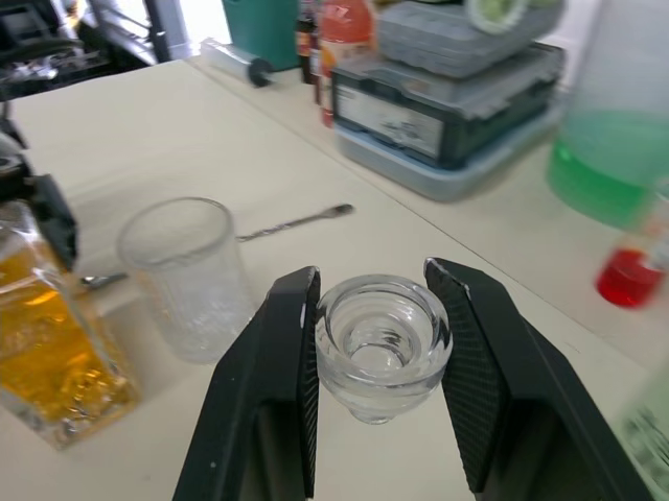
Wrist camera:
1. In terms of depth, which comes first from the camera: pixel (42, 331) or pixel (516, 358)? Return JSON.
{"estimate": "pixel (516, 358)"}
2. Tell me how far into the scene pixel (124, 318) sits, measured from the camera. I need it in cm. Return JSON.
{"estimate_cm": 30.6}
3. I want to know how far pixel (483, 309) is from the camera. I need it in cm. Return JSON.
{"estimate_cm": 7.2}
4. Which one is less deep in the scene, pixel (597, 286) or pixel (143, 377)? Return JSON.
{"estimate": "pixel (143, 377)"}
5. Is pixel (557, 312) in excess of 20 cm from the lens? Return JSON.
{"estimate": true}
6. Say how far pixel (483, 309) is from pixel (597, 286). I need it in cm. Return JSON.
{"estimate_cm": 30.5}
